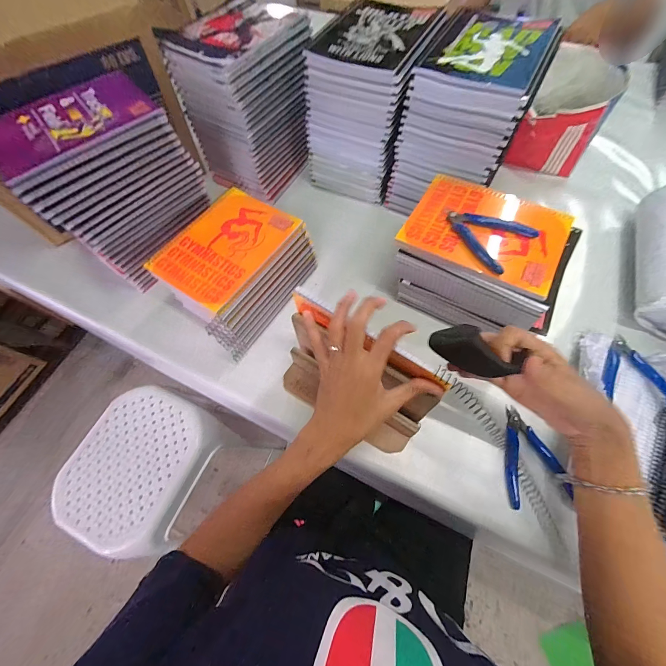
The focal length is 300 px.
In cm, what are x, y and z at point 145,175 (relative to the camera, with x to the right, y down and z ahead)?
(-26.8, -22.4, 42.9)

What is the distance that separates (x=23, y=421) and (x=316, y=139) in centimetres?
148.8

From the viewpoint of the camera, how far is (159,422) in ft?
2.219

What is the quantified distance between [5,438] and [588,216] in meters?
1.917

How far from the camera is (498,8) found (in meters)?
0.878

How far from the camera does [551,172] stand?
604mm

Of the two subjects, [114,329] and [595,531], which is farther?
[114,329]

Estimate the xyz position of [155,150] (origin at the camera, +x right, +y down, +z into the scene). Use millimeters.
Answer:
(-245, -251, 415)

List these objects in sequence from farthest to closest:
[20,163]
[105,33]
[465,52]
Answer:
[105,33]
[465,52]
[20,163]

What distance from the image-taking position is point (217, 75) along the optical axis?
0.441 metres

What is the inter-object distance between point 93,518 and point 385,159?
870 mm

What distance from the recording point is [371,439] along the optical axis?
405 mm

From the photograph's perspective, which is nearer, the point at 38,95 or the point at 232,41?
the point at 38,95

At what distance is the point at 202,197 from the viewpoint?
0.525m

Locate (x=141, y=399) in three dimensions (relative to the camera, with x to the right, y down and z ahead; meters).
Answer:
(-0.444, 0.154, 0.698)

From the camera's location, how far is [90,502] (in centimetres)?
60.2

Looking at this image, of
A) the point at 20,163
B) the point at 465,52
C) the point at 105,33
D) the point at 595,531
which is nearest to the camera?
the point at 595,531

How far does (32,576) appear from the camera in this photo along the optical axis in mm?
982

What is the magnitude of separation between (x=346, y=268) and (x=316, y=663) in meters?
0.494

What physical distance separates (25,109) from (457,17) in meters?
0.611

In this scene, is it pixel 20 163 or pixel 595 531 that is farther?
pixel 20 163

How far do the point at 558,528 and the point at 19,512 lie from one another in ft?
5.026

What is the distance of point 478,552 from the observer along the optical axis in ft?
3.151
